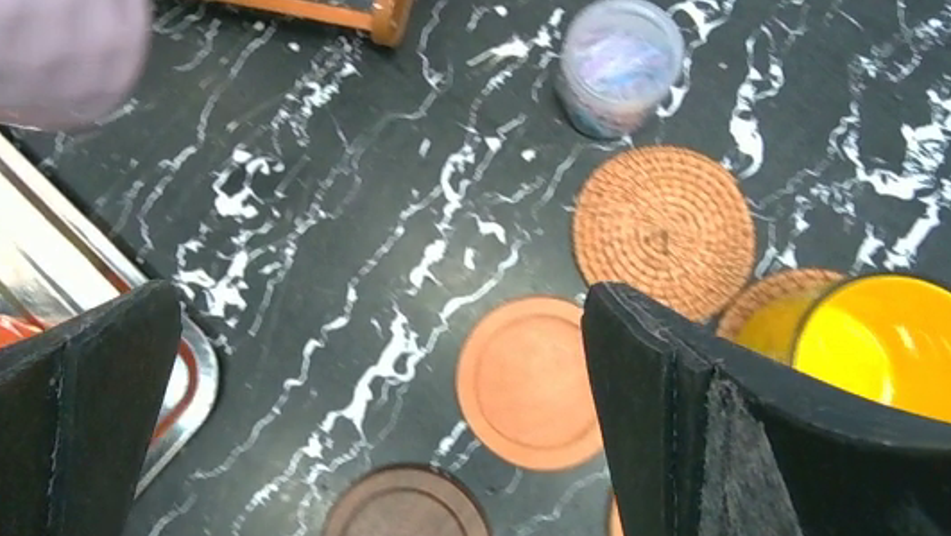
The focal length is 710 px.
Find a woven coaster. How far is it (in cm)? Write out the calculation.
Location: (661, 224)
Edges: (578, 196), (753, 256)
Size in the image = √((753 - 578)² + (256 - 196)²) = 185 px
Actual size ≈ 9.7 cm
Depth = focal length × actual size / size in the image = 710 × 9.7 / 185 = 37.2 cm
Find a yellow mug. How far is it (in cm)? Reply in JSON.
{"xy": [896, 341], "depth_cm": 33.5}
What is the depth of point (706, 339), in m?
0.107
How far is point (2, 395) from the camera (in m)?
0.083
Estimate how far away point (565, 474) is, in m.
0.365
